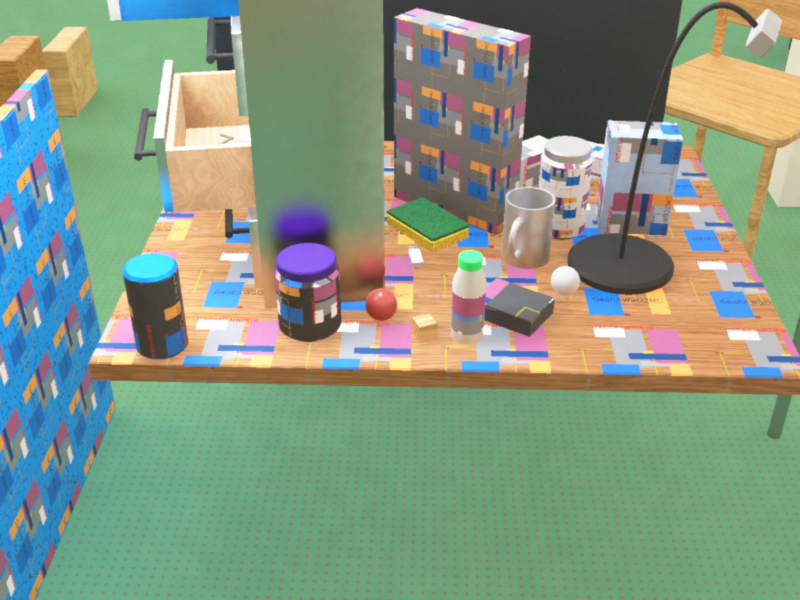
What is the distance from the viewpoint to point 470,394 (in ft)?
7.333

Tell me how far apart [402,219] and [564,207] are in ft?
0.799

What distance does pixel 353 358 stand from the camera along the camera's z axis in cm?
125.4

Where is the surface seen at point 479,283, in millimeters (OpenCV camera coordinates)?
(99, -21, 1235)

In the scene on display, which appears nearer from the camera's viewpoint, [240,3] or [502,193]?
[240,3]

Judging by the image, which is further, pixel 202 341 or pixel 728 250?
pixel 728 250

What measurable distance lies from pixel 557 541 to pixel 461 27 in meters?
0.981

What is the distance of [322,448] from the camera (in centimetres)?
208.3

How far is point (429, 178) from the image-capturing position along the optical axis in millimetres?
1552

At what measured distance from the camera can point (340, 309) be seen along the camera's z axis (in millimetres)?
1293

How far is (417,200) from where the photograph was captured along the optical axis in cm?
155.9

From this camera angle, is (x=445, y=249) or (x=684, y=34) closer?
(x=684, y=34)

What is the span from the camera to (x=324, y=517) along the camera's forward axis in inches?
75.54

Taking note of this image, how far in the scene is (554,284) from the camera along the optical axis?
136.2cm

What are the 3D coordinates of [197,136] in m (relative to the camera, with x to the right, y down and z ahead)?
(-0.300, -0.242, 1.469)

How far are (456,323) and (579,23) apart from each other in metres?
0.937

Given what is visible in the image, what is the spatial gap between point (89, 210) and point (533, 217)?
6.325ft
